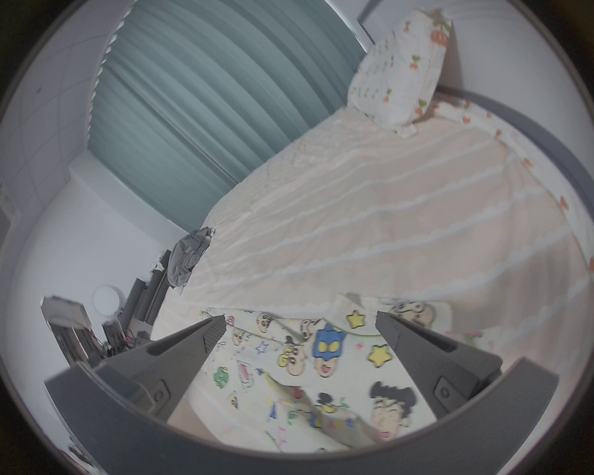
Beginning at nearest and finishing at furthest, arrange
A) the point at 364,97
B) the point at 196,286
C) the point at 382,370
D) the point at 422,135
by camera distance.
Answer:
the point at 382,370 → the point at 422,135 → the point at 364,97 → the point at 196,286

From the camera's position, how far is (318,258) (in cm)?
28.3

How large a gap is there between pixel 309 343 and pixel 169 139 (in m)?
2.10

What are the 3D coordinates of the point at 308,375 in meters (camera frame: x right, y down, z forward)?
(0.014, 0.157, 0.147)

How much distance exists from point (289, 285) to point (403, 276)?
0.629 feet

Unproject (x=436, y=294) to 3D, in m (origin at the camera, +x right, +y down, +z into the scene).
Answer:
(0.156, 0.063, 0.136)

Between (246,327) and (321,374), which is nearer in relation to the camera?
(321,374)

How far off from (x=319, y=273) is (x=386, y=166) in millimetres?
270

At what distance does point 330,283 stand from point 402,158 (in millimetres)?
307

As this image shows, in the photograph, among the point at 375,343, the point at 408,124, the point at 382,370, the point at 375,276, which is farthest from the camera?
the point at 408,124

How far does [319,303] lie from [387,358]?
0.421 feet

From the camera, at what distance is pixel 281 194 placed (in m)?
0.56

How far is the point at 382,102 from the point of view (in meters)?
0.34

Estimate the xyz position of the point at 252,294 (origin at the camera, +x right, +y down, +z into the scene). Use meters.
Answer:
(-0.098, 0.128, 0.342)

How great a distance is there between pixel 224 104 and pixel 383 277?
1642mm

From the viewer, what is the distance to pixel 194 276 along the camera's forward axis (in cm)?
73.9

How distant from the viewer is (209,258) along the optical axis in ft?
2.33

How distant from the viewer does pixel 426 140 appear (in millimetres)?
266

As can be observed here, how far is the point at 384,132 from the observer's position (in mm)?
384

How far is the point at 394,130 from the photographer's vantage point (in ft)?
1.14

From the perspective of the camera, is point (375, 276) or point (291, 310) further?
point (291, 310)

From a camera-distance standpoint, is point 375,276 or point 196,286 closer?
point 375,276

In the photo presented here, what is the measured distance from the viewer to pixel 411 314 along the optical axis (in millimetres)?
129
